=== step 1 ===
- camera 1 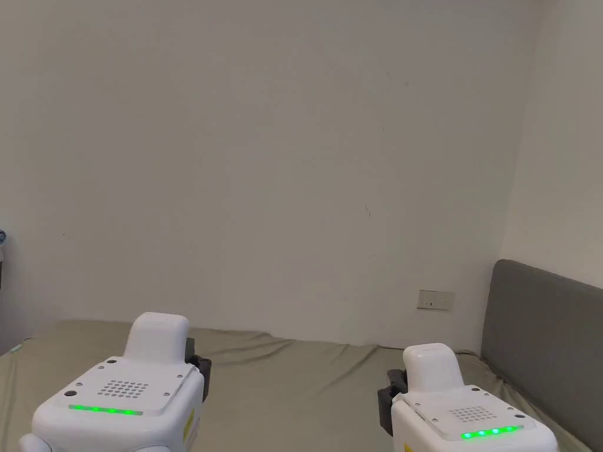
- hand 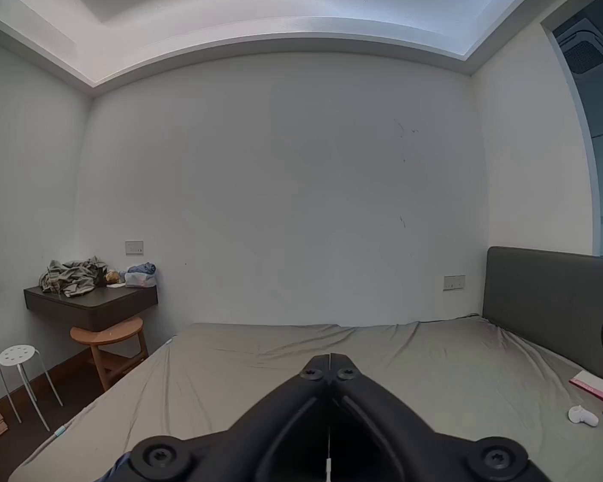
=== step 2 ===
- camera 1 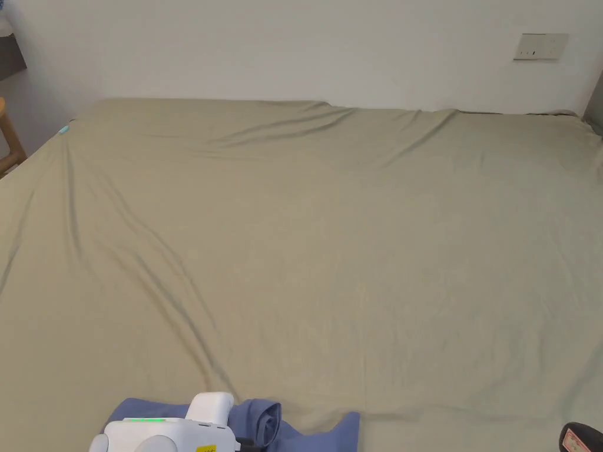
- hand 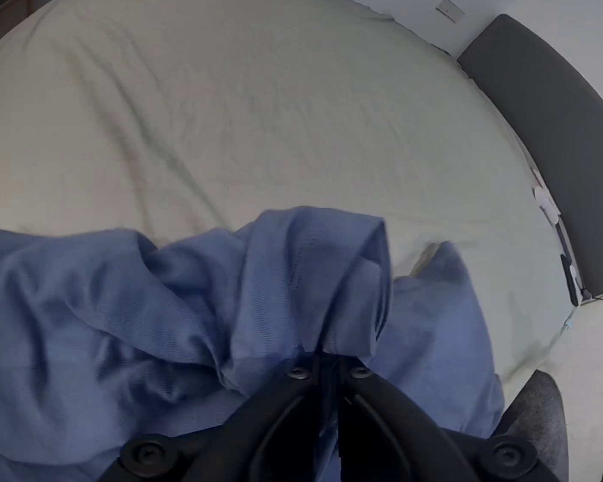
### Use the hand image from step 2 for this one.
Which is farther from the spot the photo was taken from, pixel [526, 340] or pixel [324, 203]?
pixel [526, 340]

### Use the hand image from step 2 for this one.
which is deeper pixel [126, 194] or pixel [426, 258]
pixel [426, 258]

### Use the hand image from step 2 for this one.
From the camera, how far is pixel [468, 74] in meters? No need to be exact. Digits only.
1.0

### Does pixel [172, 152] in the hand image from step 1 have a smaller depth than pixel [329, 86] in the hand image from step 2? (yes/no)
no

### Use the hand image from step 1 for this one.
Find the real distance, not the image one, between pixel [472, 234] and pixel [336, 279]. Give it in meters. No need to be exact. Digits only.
1.0

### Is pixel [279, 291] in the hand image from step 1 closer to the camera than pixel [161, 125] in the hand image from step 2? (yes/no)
no

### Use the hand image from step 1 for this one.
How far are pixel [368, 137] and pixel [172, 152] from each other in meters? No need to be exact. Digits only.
1.3

